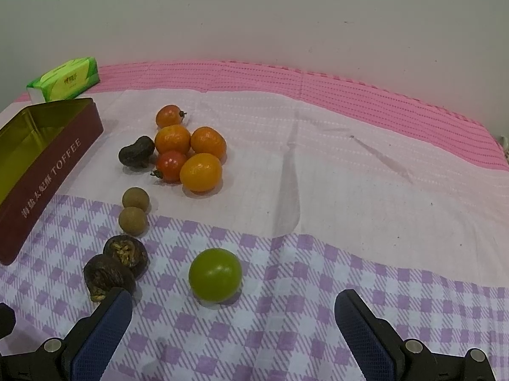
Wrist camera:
> If the green tissue pack started tipping sideways toward the green fruit @ (x=215, y=273), which side of the green tissue pack, right or left as the camera sees it, would need a brace?
[a] right [b] left
a
> In a camera frame with z pointing forward, is the z-offset from the green fruit @ (x=215, y=273) to the green tissue pack positive or negative?
[a] positive [b] negative
a
> To retreat from the green tissue pack, should a gripper at the image's centre head right or left in the picture?
[a] right [b] left
a
> If the arm drove the camera straight at either of the green tissue pack or the green fruit @ (x=215, y=273) at the same speed, which would leave less time to stop before impact?
[a] the green tissue pack [b] the green fruit
b
